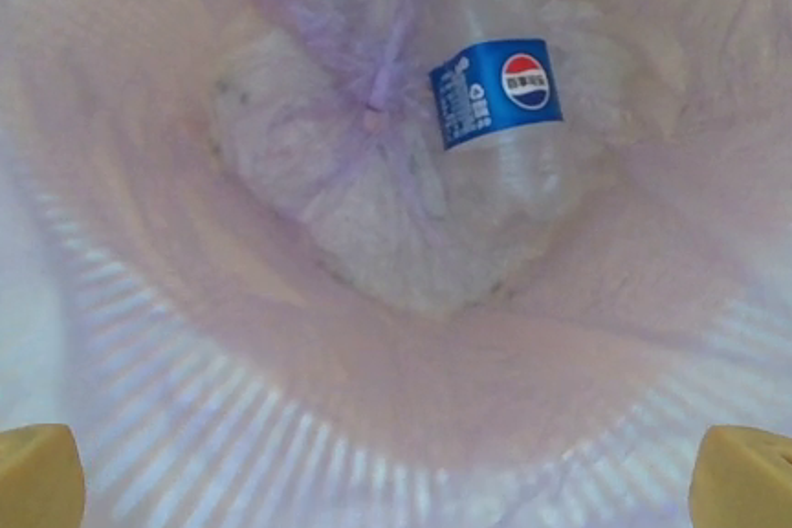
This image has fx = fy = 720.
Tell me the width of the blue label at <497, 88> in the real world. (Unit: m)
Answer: 0.040
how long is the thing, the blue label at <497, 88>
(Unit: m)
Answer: 0.058
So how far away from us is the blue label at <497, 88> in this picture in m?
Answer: 0.337
